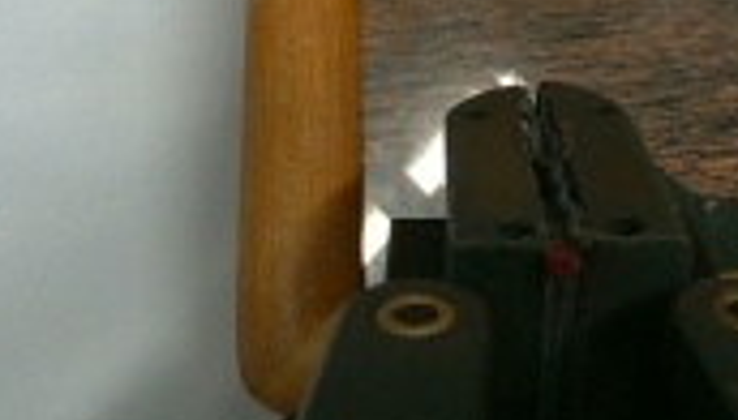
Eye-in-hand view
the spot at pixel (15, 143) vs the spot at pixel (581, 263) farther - The spot at pixel (15, 143).
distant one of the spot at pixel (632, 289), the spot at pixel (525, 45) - The spot at pixel (525, 45).
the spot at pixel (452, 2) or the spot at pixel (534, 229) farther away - The spot at pixel (452, 2).
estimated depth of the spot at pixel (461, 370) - 7 cm.
